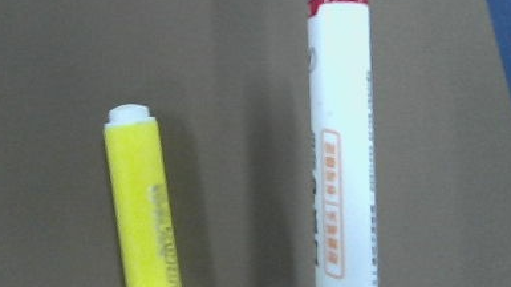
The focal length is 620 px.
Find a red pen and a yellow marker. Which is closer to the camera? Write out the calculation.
Red pen: pixel (337, 176), depth ≈ 13.4 cm
Yellow marker: pixel (150, 242), depth ≈ 18.1 cm
Comparison: 13.4 < 18.1
Answer: red pen
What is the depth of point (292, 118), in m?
0.201
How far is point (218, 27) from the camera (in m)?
0.203
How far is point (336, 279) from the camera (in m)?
0.133
